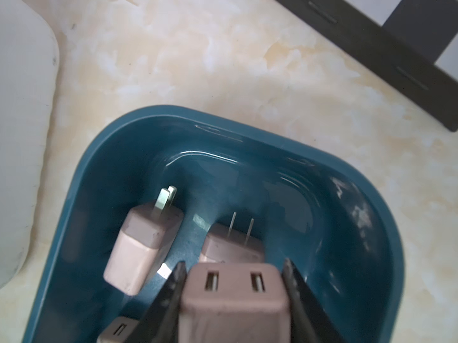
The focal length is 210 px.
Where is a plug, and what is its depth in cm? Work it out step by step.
Location: (233, 317)
Endpoints: (180, 308), (289, 308)
Span in pixels = 289 − 180 = 109 px
Physical span ≈ 3.3 cm
Depth = focal length × physical span / span in pixels = 210 × 3.3 / 109 = 6.4 cm
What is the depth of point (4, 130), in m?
0.145
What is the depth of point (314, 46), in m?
0.170
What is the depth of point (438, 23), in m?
0.127
